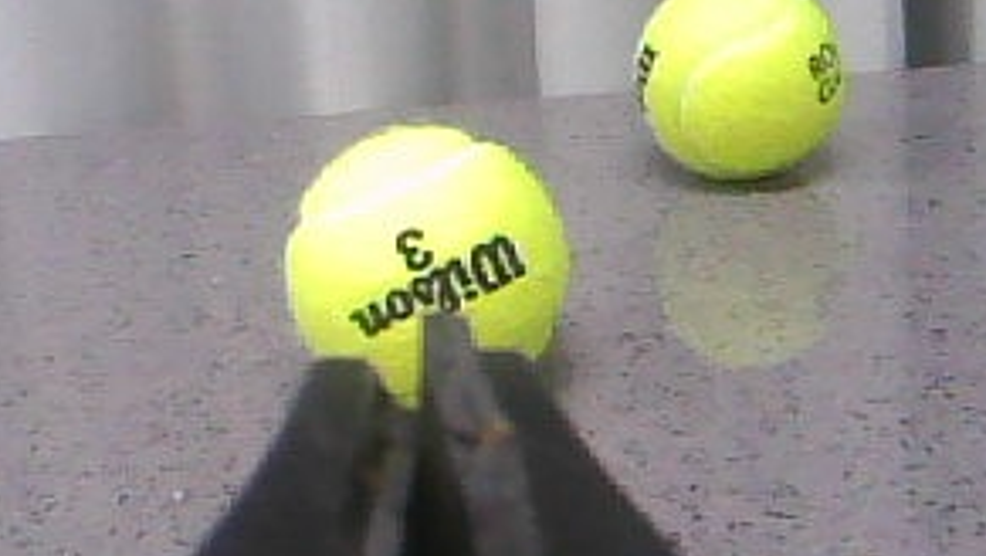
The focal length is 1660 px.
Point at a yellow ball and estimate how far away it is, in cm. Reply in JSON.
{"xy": [740, 59], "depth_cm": 51.4}
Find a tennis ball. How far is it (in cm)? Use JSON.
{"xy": [425, 218], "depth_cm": 37.3}
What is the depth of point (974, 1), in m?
0.661
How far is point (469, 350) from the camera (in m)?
0.121
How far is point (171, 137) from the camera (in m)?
0.663
